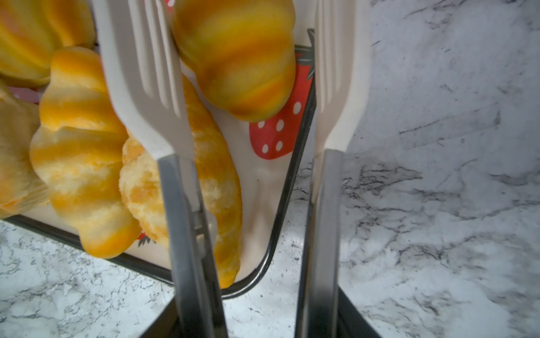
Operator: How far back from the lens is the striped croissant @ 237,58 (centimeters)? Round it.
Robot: around 9 cm
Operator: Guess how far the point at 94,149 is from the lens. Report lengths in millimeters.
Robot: around 114 mm
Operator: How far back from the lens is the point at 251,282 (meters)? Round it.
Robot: around 0.13 m
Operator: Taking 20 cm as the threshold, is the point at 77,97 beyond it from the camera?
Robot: no
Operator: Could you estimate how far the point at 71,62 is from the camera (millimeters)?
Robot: around 118 mm
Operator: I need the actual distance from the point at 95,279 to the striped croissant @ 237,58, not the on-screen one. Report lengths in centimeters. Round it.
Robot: around 21 cm
